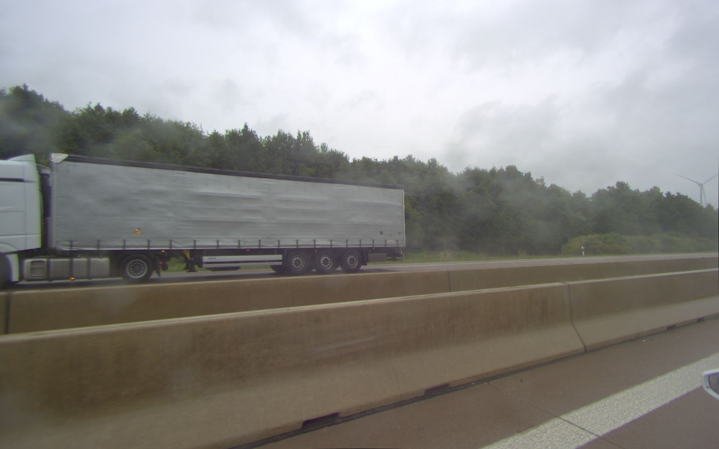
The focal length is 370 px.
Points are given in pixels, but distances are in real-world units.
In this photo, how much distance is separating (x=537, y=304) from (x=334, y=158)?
63772mm

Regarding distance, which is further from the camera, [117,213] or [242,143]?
[242,143]

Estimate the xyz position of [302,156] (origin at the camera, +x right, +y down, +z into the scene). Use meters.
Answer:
(-8.33, -9.52, 51.79)

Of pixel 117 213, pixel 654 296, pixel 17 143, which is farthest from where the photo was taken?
pixel 17 143

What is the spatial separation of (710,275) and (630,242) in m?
55.3

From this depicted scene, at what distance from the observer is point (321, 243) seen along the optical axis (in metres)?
16.0

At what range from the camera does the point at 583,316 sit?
4.87m

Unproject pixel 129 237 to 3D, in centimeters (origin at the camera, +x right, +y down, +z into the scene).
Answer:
(-779, 33, 1235)

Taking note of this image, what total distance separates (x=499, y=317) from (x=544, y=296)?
92 centimetres

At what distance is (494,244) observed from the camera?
61282mm

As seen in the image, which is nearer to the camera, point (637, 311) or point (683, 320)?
point (637, 311)

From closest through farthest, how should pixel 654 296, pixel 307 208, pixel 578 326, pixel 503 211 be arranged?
pixel 578 326 < pixel 654 296 < pixel 307 208 < pixel 503 211

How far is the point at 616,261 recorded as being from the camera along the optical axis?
996cm

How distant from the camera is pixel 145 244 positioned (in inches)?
495

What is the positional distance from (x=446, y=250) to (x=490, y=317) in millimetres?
42541

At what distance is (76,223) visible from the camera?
11.7 meters

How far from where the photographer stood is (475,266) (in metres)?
7.14

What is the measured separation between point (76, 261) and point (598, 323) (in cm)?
1395

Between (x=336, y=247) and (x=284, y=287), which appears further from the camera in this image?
(x=336, y=247)

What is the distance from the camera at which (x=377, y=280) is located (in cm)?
598

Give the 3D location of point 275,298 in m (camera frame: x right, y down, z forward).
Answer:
(-1.20, 0.94, 5.09)

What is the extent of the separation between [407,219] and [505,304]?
14.4 m

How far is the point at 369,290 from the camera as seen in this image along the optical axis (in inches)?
231
